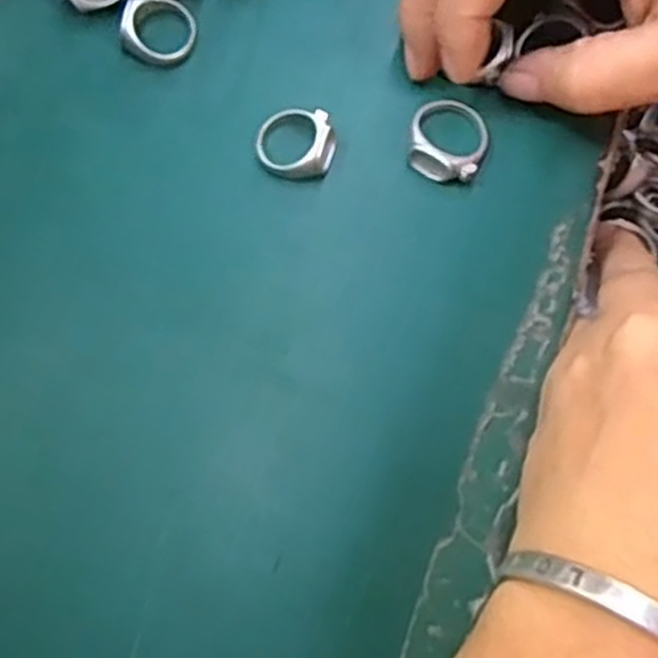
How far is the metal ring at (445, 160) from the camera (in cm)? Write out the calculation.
Opposite edges: (448, 99), (448, 184)
Actual span ~ 2.7 cm
Span in pixels = 184 - 99 = 85 px
Focal length ~ 870 px
Depth = focal length * actual span / span in pixels = 870 * 2.7 / 85 = 27.6 cm
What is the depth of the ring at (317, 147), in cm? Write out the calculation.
Opposite edges: (254, 144), (336, 144)
Actual span ~ 2.6 cm
Span in pixels = 336 - 254 = 82 px
Depth = focal length * actual span / span in pixels = 870 * 2.6 / 82 = 27.6 cm
